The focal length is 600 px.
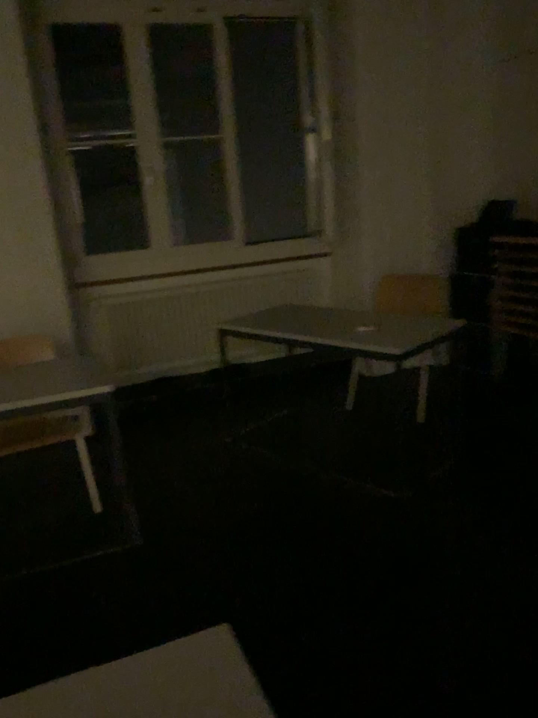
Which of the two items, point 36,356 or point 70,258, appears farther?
point 70,258

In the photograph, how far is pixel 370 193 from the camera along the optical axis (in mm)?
4297

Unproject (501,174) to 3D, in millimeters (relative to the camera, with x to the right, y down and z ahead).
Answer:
(1684, -1275, 4320)

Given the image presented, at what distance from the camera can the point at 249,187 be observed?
445 cm

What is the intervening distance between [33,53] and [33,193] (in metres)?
0.94

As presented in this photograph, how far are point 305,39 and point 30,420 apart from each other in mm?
2997

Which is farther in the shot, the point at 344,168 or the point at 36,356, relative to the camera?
the point at 344,168

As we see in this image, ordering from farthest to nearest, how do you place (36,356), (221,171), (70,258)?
(221,171) → (70,258) → (36,356)

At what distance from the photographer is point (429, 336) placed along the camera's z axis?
2908 mm

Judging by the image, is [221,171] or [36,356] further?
[221,171]

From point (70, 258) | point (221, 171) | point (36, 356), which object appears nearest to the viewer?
point (36, 356)

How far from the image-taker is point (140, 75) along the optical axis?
400 cm

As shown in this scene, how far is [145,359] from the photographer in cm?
432

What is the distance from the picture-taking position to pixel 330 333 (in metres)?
2.98

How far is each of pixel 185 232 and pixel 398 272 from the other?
1611 millimetres

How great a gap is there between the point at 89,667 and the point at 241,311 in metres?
3.48

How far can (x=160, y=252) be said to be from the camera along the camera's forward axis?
4328mm

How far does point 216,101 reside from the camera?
13.8 feet

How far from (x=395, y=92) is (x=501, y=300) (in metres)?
1.65

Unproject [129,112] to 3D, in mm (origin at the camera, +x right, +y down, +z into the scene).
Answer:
(-934, -1606, 4035)

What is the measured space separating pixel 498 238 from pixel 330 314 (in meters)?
1.17

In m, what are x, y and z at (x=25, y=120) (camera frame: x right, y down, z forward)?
(-1.38, -1.31, 3.41)

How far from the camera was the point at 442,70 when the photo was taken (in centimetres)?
426
